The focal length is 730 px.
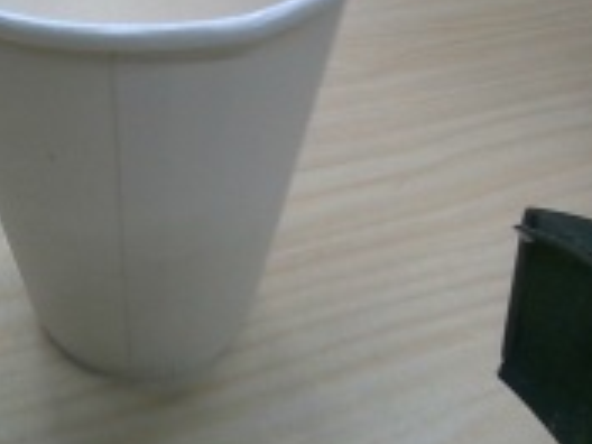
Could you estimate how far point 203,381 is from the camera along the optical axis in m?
0.19

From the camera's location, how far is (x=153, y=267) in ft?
0.47

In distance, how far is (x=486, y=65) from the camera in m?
0.31

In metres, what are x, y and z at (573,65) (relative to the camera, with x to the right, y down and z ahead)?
(0.110, -0.064, 0.318)

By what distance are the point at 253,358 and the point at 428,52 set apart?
0.567ft

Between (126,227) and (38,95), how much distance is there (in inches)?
1.29

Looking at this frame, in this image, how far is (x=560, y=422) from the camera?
9.6cm

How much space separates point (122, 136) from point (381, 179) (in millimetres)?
147

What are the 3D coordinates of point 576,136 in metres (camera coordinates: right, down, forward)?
(0.099, -0.031, 0.282)

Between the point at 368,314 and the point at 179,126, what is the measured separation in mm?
109

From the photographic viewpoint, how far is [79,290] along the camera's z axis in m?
0.15

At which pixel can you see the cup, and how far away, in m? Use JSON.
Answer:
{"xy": [132, 109], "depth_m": 0.111}

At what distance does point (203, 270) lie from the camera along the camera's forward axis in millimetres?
154

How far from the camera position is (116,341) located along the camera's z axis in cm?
16.7

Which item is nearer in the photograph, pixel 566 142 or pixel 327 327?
pixel 327 327

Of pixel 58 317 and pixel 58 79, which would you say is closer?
pixel 58 79

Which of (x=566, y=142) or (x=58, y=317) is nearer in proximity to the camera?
(x=58, y=317)

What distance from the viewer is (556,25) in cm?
34.1
